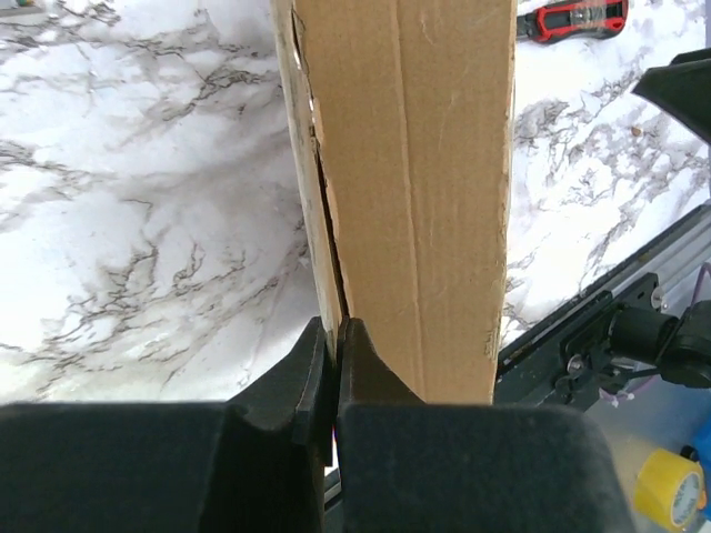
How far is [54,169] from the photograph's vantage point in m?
0.236

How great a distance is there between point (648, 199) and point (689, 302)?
216 millimetres

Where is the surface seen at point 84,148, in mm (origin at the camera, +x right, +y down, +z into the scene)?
(-153, -69, 241)

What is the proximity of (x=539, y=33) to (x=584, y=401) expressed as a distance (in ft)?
1.378

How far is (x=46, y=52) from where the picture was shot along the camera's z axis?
226 millimetres

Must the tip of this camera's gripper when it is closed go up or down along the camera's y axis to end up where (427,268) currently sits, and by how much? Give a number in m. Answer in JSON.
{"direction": "up", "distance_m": 0.020}

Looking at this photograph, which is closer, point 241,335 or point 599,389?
point 241,335

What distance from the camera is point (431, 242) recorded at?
0.549 feet

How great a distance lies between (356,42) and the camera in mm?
129

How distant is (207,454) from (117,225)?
263mm

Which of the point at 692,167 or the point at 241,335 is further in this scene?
the point at 692,167

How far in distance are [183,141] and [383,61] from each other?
0.177 meters

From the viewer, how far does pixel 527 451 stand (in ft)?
0.102

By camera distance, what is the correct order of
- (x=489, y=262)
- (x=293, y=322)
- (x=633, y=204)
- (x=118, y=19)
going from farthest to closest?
1. (x=633, y=204)
2. (x=293, y=322)
3. (x=118, y=19)
4. (x=489, y=262)

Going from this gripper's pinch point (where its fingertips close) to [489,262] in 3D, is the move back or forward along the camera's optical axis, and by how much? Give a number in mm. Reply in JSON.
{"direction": "forward", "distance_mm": 24}

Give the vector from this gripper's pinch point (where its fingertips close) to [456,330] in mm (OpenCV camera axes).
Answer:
(49, 6, 39)

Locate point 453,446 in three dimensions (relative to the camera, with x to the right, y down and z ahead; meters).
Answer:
(0.007, 0.013, 0.032)

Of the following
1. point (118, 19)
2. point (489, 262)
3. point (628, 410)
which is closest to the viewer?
point (489, 262)

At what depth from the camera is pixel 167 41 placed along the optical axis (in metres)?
0.253

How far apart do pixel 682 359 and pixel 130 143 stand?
1.731 feet

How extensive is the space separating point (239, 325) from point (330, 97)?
8.02 inches

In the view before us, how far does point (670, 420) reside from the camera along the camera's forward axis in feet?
2.184

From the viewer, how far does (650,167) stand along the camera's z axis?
54.0cm

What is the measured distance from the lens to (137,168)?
0.839 ft

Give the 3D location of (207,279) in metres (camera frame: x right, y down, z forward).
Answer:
(-0.100, 0.005, 0.286)

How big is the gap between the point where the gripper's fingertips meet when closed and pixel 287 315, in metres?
0.177

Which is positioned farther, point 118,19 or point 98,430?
point 118,19
